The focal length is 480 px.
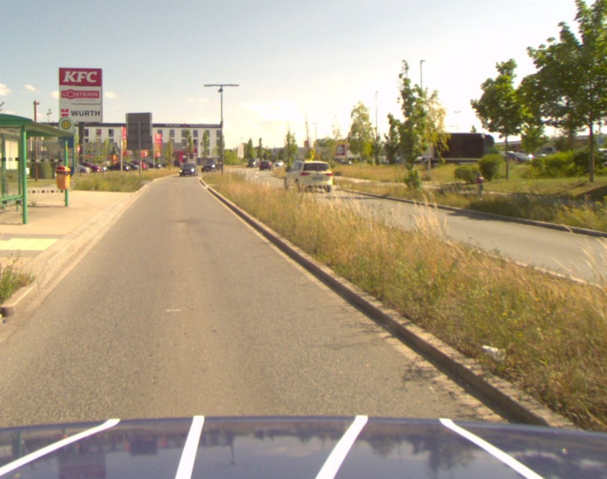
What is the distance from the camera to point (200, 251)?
923cm

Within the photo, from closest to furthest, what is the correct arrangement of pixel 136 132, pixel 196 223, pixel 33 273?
pixel 33 273, pixel 196 223, pixel 136 132

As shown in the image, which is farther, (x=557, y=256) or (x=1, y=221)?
(x=1, y=221)

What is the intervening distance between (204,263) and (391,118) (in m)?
16.7

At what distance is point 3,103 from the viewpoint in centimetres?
2257

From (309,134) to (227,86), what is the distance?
345 inches

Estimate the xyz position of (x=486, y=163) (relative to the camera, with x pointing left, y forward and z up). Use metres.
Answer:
(-9.79, 29.82, 4.43)

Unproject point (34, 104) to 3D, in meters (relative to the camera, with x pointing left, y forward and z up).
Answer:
(19.49, 30.67, 9.55)

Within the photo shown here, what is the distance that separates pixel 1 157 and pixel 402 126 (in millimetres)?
16892

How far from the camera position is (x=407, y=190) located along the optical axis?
2196cm

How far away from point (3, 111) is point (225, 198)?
14.2 m

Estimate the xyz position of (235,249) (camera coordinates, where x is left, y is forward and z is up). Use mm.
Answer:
(1442, 9487, -208)

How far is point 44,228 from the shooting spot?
10.4 meters

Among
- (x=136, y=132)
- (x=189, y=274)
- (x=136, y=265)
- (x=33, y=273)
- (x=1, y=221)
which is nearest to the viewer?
(x=33, y=273)

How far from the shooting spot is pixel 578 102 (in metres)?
22.6

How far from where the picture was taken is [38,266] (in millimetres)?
6930

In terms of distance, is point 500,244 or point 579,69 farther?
point 579,69

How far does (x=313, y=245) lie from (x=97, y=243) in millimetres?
4951

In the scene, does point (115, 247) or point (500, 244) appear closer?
point (115, 247)

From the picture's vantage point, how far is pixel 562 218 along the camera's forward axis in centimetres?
1361

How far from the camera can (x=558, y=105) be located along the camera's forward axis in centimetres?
2305

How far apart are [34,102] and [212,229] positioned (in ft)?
87.7

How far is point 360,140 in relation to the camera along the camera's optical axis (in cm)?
4810
